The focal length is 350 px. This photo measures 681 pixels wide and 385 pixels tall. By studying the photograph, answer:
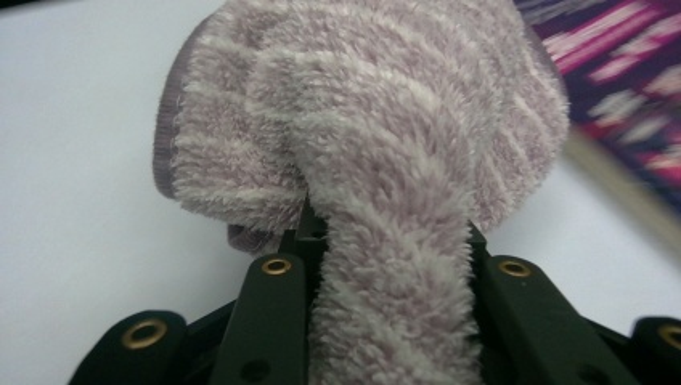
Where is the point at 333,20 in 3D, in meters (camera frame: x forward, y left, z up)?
(0.079, 0.002, 0.039)

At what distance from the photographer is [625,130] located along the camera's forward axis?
17.4 centimetres

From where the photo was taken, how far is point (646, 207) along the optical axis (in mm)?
154

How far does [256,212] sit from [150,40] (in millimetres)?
203

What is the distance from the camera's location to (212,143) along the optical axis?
91mm

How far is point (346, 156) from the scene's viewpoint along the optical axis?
0.237 ft

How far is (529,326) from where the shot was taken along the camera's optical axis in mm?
53

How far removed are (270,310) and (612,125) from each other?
0.199 meters

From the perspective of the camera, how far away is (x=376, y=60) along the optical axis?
7.5cm

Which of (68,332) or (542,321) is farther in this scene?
(68,332)

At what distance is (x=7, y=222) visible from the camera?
158 mm

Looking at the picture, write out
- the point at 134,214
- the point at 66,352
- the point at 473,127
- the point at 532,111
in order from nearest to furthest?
the point at 473,127 → the point at 532,111 → the point at 66,352 → the point at 134,214

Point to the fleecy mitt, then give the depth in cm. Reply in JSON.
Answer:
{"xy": [370, 161], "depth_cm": 7.1}

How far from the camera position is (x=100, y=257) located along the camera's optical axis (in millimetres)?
148

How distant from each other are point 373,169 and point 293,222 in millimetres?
35

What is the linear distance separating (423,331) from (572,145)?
0.159 meters

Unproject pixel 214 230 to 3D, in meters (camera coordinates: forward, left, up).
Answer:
(0.155, 0.056, -0.017)

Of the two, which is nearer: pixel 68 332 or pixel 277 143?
pixel 277 143
